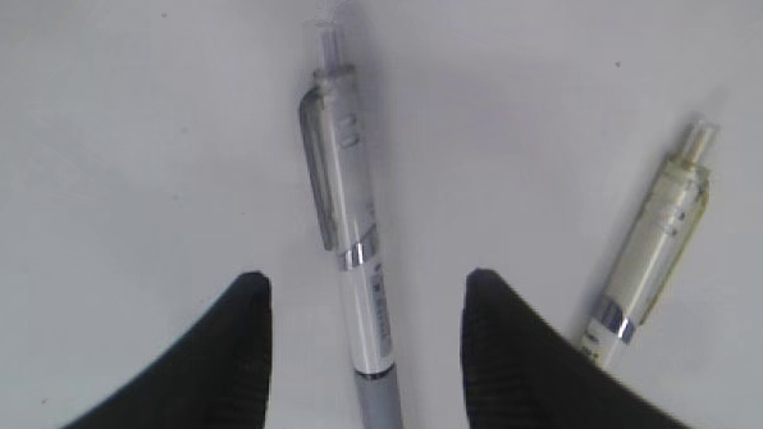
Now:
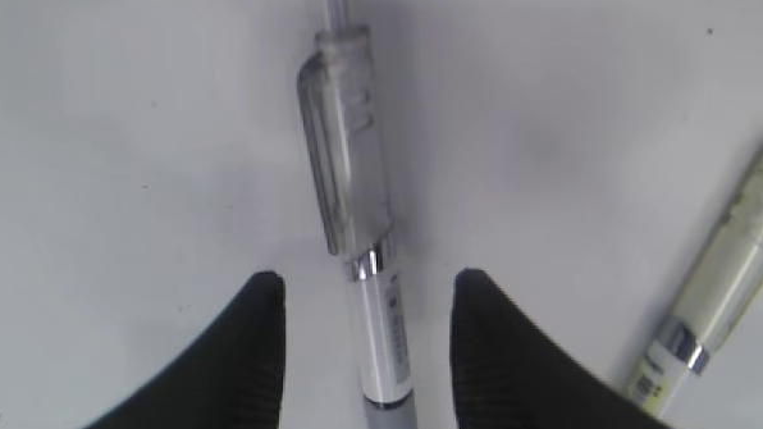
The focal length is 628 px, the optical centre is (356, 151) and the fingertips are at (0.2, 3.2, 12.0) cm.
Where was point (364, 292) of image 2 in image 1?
[353, 279]
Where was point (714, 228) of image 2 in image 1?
[634, 221]
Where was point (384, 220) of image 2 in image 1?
[369, 219]
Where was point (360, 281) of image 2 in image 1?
[349, 270]
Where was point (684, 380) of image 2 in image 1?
[615, 349]
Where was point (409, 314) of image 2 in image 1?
[390, 297]
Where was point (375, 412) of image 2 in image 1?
[363, 382]
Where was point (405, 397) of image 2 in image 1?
[388, 369]
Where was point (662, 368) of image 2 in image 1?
[598, 339]
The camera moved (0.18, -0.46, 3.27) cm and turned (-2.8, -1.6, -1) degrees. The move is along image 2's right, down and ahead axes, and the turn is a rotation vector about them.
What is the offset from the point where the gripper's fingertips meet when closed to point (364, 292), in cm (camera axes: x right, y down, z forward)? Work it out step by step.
Same point in image 1: (353, 279)
Lens distortion: small
With the camera's turn undone = (353, 279) rotated by (2.8, 1.6, 1) degrees = (369, 247)
Disparity in y = 247 - 292 = -45 px
Pixels from centre = 247 - 151 = 96 px
Depth = (focal length × move down - pixels from centre × move ahead) / disparity = (628 × (-0.46) - 96 × 3.27) / (-45) = (-288.88 - 313.92) / (-45) = -602.8 / (-45) = 13.4 cm
Right of the camera = (x - centre x) × depth / focal length = (364 - 356) × 13.4 / 628 = 0.2 cm
Down from the camera = (y - centre y) × depth / focal length = (292 - 151) × 13.4 / 628 = 3.0 cm
Offset = (right, down, depth) - fingertips = (0.2, 3.0, 13.4) - (0.2, 3.2, 12.0) = (0.0, -0.2, 1.4) cm
Would the fingertips close on that exact spot? maybe
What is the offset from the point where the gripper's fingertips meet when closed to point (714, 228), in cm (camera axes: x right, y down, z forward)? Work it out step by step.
Same point in image 1: (634, 221)
Lens distortion: small
With the camera's turn undone = (634, 221) rotated by (2.8, 1.6, 1) degrees = (653, 196)
Disparity in x = 653 - 714 = -61 px
Pixels from centre = 653 - 356 = 297 px
Depth = (focal length × move right - pixels from centre × move ahead) / disparity = (628 × 0.18 - 297 × 3.27) / (-61) = (113.04 - 971.19) / (-61) = -858.15 / (-61) = 14.1 cm
Right of the camera = (x - centre x) × depth / focal length = (714 - 356) × 14.1 / 628 = 8.0 cm
Down from the camera = (y - centre y) × depth / focal length = (228 - 151) × 14.1 / 628 = 1.7 cm
Offset = (right, down, depth) - fingertips = (8.0, 1.7, 14.1) - (0.2, 3.2, 12.0) = (7.8, -1.5, 2.1) cm
Would the fingertips close on that exact spot? no
